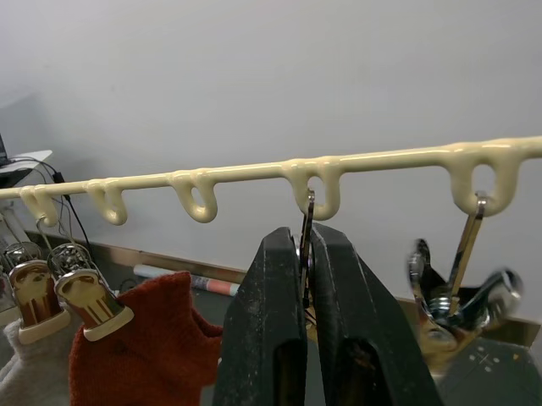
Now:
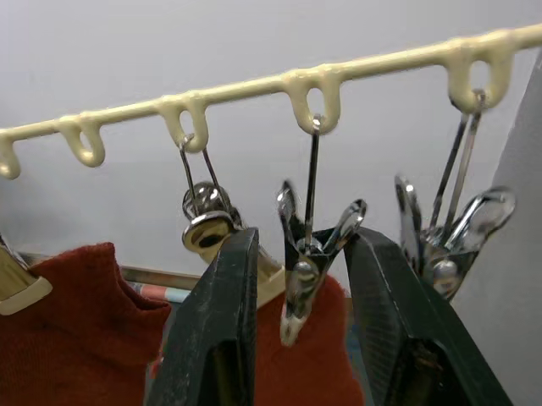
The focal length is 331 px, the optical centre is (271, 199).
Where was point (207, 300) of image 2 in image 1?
on the gripper
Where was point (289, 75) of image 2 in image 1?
moved
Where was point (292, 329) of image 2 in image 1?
moved
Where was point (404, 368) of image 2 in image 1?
on the gripper
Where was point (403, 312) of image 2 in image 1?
on the gripper
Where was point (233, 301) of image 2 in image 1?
on the gripper
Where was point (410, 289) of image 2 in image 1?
on the gripper
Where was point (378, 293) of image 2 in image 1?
on the gripper
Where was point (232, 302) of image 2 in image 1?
on the gripper
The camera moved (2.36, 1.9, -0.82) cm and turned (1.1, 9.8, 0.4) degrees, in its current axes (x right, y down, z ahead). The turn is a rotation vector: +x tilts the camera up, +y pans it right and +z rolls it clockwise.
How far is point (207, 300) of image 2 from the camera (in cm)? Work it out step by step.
Same point in image 1: it moves with the camera, so can't triangulate
Depth by eye ≈ 6.8 cm
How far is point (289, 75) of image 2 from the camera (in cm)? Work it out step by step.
Same point in image 1: it moved, so can't triangulate
Depth by eye ≈ 11.3 cm
